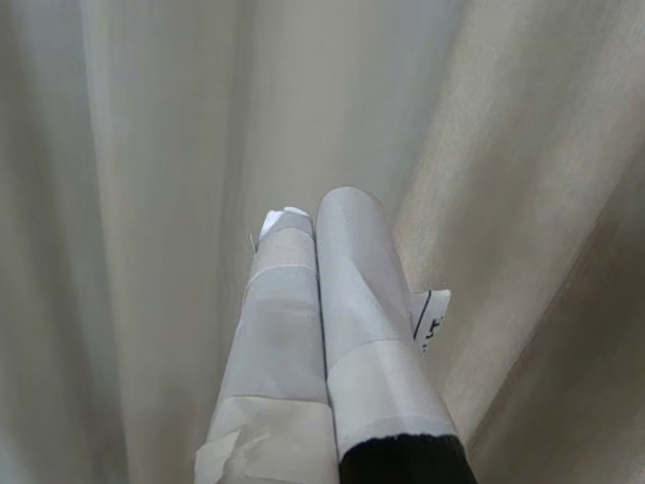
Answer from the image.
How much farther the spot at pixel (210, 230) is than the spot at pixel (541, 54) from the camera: 0.061 m.
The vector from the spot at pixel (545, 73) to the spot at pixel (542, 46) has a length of 0.010 m.
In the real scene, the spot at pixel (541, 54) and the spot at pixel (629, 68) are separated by 0.031 m, point to point.
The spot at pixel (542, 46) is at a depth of 0.235 m.
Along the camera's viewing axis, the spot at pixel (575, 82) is 0.240 m out.
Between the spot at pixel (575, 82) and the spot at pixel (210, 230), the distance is 0.169 m.
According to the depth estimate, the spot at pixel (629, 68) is 0.235 m from the camera.
